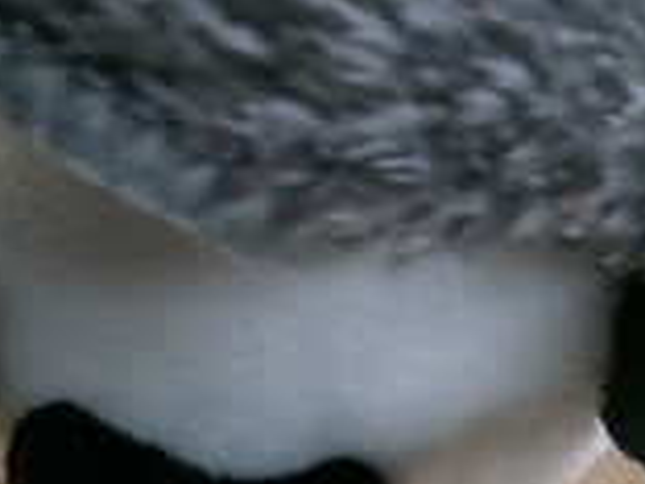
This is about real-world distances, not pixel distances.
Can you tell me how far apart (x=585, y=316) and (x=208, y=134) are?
4.2cm

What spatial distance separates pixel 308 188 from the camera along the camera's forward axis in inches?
2.79

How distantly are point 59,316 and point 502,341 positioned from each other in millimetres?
40

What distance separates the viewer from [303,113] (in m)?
0.067

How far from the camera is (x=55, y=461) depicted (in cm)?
8.1

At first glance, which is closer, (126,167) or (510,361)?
(126,167)

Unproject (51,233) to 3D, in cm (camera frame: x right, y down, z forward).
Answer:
(-2.4, -0.1, 7.6)

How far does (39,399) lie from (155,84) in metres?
0.037

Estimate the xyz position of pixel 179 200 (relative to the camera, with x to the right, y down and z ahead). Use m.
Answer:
(-0.011, -0.003, 0.069)

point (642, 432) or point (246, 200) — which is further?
point (642, 432)

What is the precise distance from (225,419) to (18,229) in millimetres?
25

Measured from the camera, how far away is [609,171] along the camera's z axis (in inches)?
2.80

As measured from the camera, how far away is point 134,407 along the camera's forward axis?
8.2cm

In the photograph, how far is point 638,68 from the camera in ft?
0.231

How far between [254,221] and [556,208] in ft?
0.073

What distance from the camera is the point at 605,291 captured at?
8.9 cm

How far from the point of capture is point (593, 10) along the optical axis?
0.068 meters

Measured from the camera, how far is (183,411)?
8.1cm

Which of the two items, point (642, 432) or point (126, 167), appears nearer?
point (126, 167)

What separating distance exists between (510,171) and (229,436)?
34 millimetres

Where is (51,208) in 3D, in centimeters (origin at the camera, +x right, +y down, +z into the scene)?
(-2.3, -0.3, 7.4)
